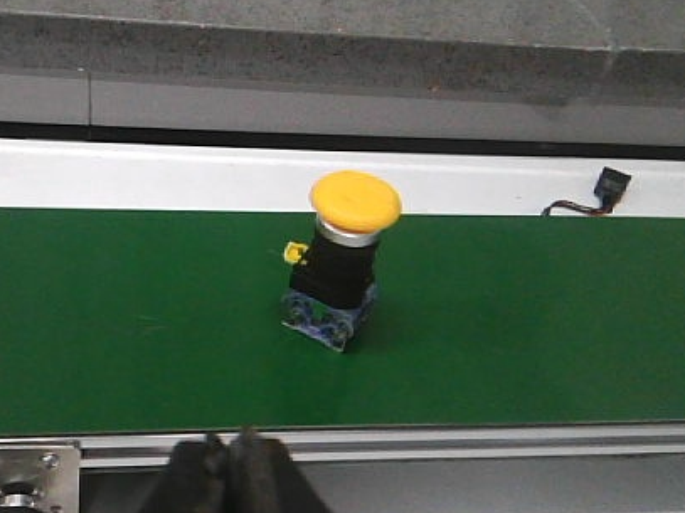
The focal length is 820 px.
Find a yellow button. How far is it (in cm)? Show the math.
Location: (357, 202)
Edge pixels: (310, 193), (401, 211)
Size in pixels = √((401 − 310)² + (211 − 193)²) = 93 px
Actual size ≈ 3.8 cm
Distance from the camera = focal length × actual size ÷ size in pixels = 820 × 3.8 ÷ 93 = 33.5 cm
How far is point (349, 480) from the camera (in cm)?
41.2
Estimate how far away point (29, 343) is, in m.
0.361
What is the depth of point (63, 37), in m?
0.547
